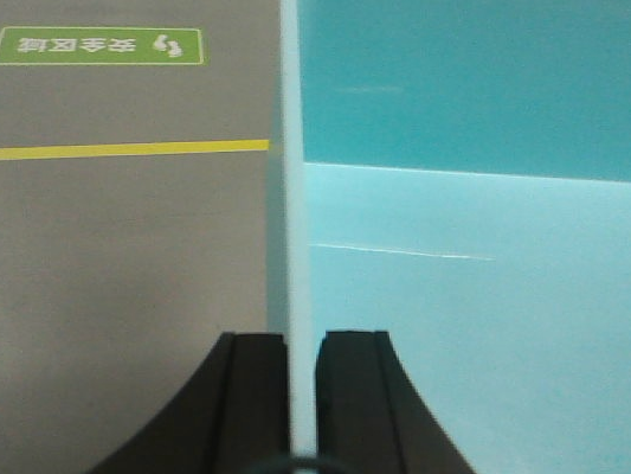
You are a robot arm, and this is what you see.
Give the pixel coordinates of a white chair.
not in the image

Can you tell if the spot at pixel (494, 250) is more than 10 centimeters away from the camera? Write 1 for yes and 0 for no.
1

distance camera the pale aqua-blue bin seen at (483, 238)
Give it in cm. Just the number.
26.2

